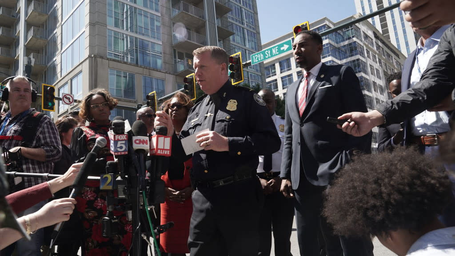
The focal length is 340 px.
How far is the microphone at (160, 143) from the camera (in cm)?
251.2
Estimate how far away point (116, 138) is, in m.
2.379
